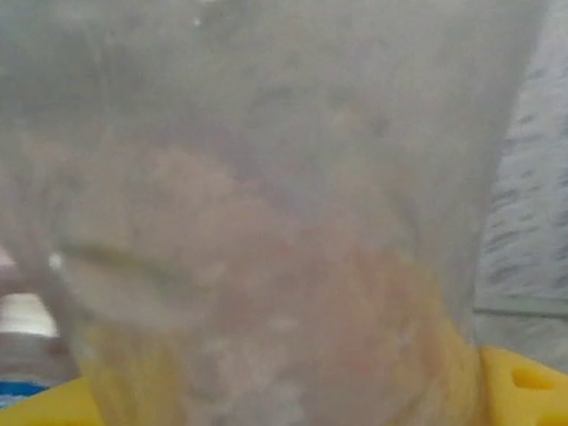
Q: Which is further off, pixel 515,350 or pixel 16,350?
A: Pixel 515,350
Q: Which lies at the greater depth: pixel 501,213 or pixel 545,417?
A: Pixel 501,213
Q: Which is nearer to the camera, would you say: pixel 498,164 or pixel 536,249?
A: Pixel 498,164
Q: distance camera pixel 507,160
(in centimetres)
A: 57.1 cm
